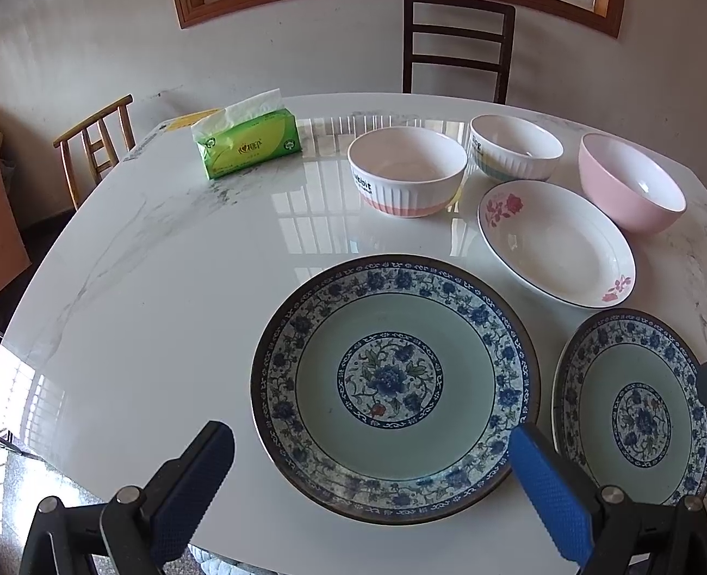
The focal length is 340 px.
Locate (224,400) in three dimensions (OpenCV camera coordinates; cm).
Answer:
(-9.9, 8.4, 23.0)

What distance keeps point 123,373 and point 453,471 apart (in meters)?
0.29

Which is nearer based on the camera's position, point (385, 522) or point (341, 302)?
point (385, 522)

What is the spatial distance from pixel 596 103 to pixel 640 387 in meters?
1.28

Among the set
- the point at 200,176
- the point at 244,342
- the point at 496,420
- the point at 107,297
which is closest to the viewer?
the point at 496,420

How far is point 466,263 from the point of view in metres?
0.29

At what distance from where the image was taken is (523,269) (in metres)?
0.28

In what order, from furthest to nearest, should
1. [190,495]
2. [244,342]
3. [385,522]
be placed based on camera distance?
[244,342]
[385,522]
[190,495]

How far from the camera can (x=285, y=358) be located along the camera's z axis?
23.3cm

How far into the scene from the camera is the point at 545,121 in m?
0.50

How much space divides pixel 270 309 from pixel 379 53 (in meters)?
1.07

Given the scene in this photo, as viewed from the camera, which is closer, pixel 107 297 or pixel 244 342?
pixel 244 342

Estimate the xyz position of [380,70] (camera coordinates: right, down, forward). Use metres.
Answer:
(0.085, -0.766, 0.990)

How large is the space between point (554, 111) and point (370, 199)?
3.829 feet

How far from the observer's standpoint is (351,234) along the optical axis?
1.067ft

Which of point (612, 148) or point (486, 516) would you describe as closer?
point (486, 516)

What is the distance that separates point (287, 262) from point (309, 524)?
224 millimetres

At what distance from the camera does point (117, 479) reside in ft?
0.62

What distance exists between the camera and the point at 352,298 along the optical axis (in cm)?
26.4

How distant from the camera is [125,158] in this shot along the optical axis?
0.56 meters

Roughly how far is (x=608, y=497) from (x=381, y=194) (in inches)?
10.88

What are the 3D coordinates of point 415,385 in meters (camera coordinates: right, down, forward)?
(0.043, 0.068, 0.221)

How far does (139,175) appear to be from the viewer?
488 millimetres
